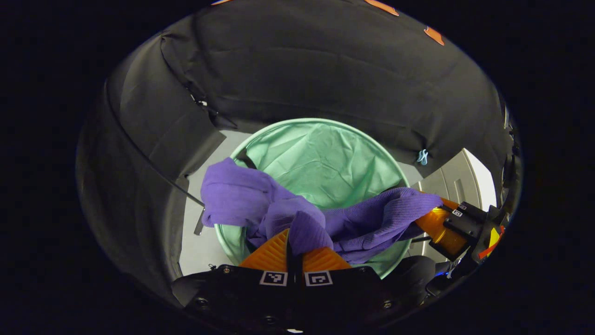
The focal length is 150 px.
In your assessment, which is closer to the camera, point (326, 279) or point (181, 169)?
point (326, 279)

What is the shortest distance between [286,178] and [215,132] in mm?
554

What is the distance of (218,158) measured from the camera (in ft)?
2.115

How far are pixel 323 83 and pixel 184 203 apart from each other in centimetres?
81.6

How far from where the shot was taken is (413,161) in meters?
0.772

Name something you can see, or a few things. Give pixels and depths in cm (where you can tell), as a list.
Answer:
- small light-blue clip (422, 157): 68.8 cm
- mint-green laundry hamper (325, 158): 35.7 cm
- purple ribbed sweater (297, 218)

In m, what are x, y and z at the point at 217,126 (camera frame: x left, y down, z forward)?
(0.437, -0.267, 0.704)

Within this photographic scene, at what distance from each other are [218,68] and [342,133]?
0.598m

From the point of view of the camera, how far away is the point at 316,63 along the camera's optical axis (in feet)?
1.340

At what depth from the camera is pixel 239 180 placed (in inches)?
6.99

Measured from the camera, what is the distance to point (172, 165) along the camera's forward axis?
50.8 centimetres

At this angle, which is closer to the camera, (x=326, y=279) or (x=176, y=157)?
(x=326, y=279)

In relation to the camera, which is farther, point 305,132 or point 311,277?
point 305,132

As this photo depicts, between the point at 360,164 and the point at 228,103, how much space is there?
2.142 ft

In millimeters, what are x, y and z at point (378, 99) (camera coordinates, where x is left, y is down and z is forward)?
(-352, -343, 507)

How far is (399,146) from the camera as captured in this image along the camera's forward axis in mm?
702

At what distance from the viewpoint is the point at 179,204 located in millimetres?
494

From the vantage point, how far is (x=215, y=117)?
2.129 ft
